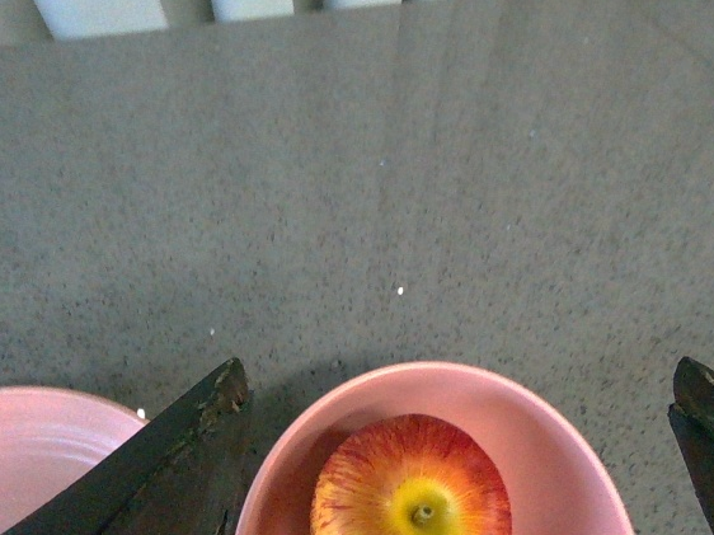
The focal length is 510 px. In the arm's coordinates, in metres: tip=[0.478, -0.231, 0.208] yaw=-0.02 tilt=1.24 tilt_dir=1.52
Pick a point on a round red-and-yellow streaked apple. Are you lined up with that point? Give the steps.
Round red-and-yellow streaked apple: pixel (408, 487)
Going straight down, the gripper lands at: (401, 489)
Error right in the picture ≈ 0.002 m
Error up in the picture ≈ 0.001 m
Picture right, in the arm's axes = (cos(yaw), sin(yaw)) = (cos(-0.02), sin(-0.02)) = (1.000, -0.020)
Picture up, in the arm's axes = (-sin(yaw), cos(yaw)) = (0.020, 1.000)
Move = error right * picture right + error up * picture up = 0.002 * (1.000, -0.020) + 0.001 * (0.020, 1.000) = (0.002, 0.001) m
Target = tip + move = (0.478, -0.231) + (0.002, 0.001) = (0.480, -0.230) m
Length of the move = sqrt(0.002^2 + 0.001^2) = 0.002 m
Lined up (within 0.02 m)? 0.002 < 0.02, so yes
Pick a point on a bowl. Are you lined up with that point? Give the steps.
Bowl: pixel (568, 512)
Going straight down, the gripper lands at: (401, 489)
Error right in the picture ≈ 0.064 m
Error up in the picture ≈ 0.001 m
Picture right, in the arm's axes = (cos(yaw), sin(yaw)) = (cos(-0.02), sin(-0.02)) = (1.000, -0.020)
Picture up, in the arm's axes = (-sin(yaw), cos(yaw)) = (0.020, 1.000)
Move = error right * picture right + error up * picture up = 0.064 * (1.000, -0.020) + 0.001 * (0.020, 1.000) = (0.064, 0.000) m
Target = tip + move = (0.478, -0.231) + (0.064, 0.000) = (0.542, -0.231) m
Length of the move = sqrt(0.064^2 + 0.000^2) = 0.064 m
Lined up (within 0.02 m)? 0.064 >= 0.02, so no
